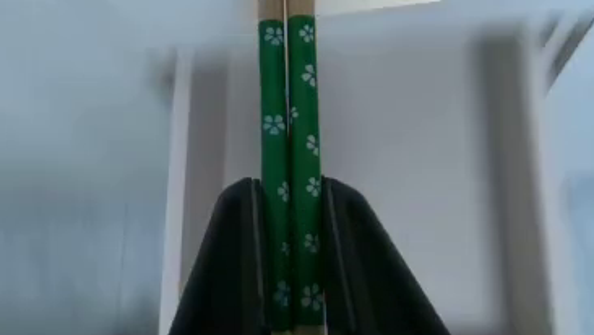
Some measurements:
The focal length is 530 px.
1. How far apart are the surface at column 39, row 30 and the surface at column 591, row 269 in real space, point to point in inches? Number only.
35.6
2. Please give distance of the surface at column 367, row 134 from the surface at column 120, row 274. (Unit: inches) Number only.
25.1
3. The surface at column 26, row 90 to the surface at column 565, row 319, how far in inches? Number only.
22.5
